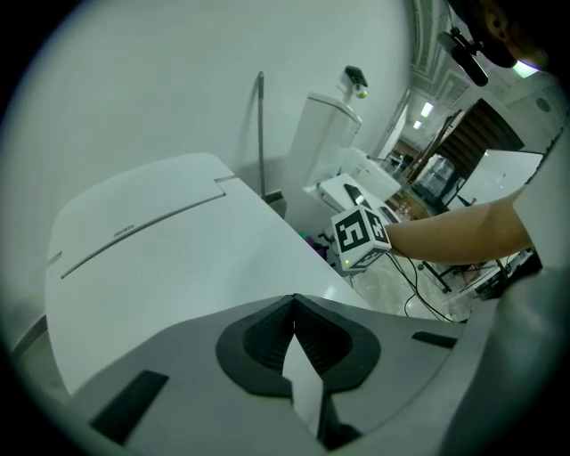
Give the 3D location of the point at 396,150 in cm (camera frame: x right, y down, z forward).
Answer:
(432.8, -313.0, 405.9)

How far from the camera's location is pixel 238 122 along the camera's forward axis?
0.46 metres

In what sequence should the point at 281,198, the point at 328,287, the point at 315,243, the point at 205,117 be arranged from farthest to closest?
the point at 281,198
the point at 205,117
the point at 315,243
the point at 328,287

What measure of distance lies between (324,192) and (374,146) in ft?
9.88

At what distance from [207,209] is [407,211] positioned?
2518 mm

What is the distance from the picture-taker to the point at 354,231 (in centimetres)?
17.6

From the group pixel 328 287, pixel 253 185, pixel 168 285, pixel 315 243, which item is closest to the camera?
pixel 168 285

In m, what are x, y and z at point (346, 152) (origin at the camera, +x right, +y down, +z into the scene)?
(0.315, -0.407, 0.636)

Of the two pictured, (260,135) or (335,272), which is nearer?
(335,272)

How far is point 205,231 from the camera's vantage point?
0.538 ft

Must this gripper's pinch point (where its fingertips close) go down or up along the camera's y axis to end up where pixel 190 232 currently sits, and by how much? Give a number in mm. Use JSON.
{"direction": "up", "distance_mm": 49}

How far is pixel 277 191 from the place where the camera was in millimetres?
1027

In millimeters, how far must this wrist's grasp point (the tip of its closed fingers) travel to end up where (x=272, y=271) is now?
58

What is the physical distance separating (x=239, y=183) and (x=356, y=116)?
564 millimetres

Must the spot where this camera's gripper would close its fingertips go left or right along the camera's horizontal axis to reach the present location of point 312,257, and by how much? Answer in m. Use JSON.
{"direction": "right", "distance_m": 0.027}

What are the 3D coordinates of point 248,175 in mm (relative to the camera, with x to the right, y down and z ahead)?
(-221, -297, 718)

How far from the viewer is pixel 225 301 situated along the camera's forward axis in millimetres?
124

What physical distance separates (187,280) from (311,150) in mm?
497

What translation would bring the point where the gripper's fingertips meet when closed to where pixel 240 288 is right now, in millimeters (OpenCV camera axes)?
(-61, 13, 27)

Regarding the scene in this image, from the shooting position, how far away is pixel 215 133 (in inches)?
16.93

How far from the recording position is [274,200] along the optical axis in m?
1.11

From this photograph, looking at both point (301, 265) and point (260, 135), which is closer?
point (301, 265)

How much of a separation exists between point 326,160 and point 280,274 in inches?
19.74

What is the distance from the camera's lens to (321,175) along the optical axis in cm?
55.7

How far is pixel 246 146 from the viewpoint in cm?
57.7

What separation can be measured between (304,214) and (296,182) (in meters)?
0.14
